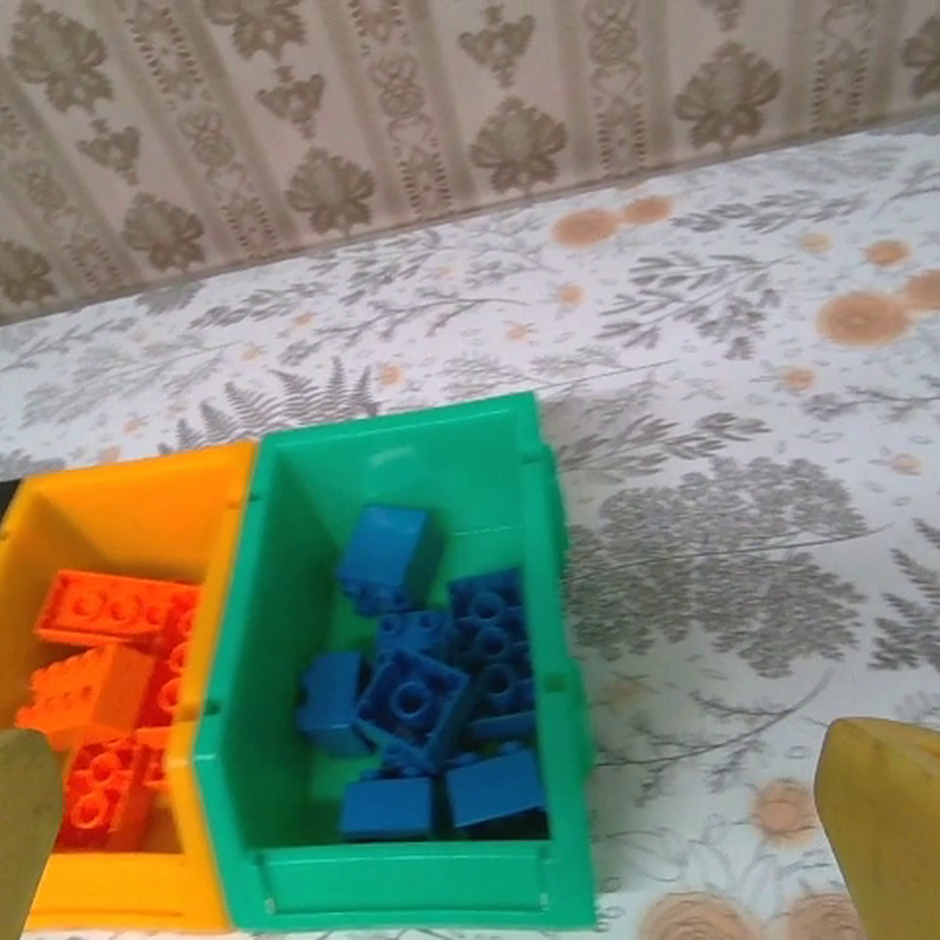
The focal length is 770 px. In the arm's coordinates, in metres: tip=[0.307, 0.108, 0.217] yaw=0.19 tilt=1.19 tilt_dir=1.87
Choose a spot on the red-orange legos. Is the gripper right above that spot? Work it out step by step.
Red-orange legos: pixel (94, 676)
Spot straight below the gripper: below the picture
Error right in the picture ~ -0.172 m
Error up in the picture ~ 0.103 m
Picture right, in the arm's axes = (cos(yaw), sin(yaw)) = (cos(0.19), sin(0.19)) = (0.982, 0.189)
Picture up, in the arm's axes = (-sin(yaw), cos(yaw)) = (-0.189, 0.982)
Move = error right * picture right + error up * picture up = -0.172 * (0.982, 0.189) + 0.103 * (-0.189, 0.982) = (-0.188, 0.069) m
New position = tip + move = (0.307, 0.108) + (-0.188, 0.069) = (0.119, 0.177) m
Length of the move = sqrt((-0.188)**2 + 0.069**2) = 0.200 m
Lined up (within 0.02 m)? 0.200 >= 0.02, so no
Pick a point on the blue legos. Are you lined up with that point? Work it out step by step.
Blue legos: pixel (427, 690)
Spot straight below the gripper: below the picture
Error right in the picture ~ -0.047 m
Error up in the picture ~ 0.090 m
Picture right, in the arm's axes = (cos(yaw), sin(yaw)) = (cos(0.19), sin(0.19)) = (0.982, 0.189)
Picture up, in the arm's axes = (-sin(yaw), cos(yaw)) = (-0.189, 0.982)
Move = error right * picture right + error up * picture up = -0.047 * (0.982, 0.189) + 0.090 * (-0.189, 0.982) = (-0.063, 0.079) m
New position = tip + move = (0.307, 0.108) + (-0.063, 0.079) = (0.244, 0.187) m
Length of the move = sqrt((-0.063)**2 + 0.079**2) = 0.101 m
Lined up (within 0.02 m)? 0.101 >= 0.02, so no
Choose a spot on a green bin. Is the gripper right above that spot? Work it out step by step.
Green bin: pixel (267, 647)
Spot straight below the gripper: below the picture
Error right in the picture ~ -0.103 m
Error up in the picture ~ 0.106 m
Picture right, in the arm's axes = (cos(yaw), sin(yaw)) = (cos(0.19), sin(0.19)) = (0.982, 0.189)
Picture up, in the arm's axes = (-sin(yaw), cos(yaw)) = (-0.189, 0.982)
Move = error right * picture right + error up * picture up = -0.103 * (0.982, 0.189) + 0.106 * (-0.189, 0.982) = (-0.121, 0.085) m
New position = tip + move = (0.307, 0.108) + (-0.121, 0.085) = (0.186, 0.193) m
Length of the move = sqrt((-0.121)**2 + 0.085**2) = 0.148 m
Lined up (within 0.02 m)? 0.148 >= 0.02, so no
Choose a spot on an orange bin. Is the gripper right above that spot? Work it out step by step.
Orange bin: pixel (120, 892)
Spot straight below the gripper: below the picture
Error right in the picture ~ -0.160 m
Error up in the picture ~ 0.034 m
Picture right, in the arm's axes = (cos(yaw), sin(yaw)) = (cos(0.19), sin(0.19)) = (0.982, 0.189)
Picture up, in the arm's axes = (-sin(yaw), cos(yaw)) = (-0.189, 0.982)
Move = error right * picture right + error up * picture up = -0.160 * (0.982, 0.189) + 0.034 * (-0.189, 0.982) = (-0.164, 0.003) m
New position = tip + move = (0.307, 0.108) + (-0.164, 0.003) = (0.143, 0.111) m
Length of the move = sqrt((-0.164)**2 + 0.003**2) = 0.164 m
Lined up (within 0.02 m)? 0.164 >= 0.02, so no
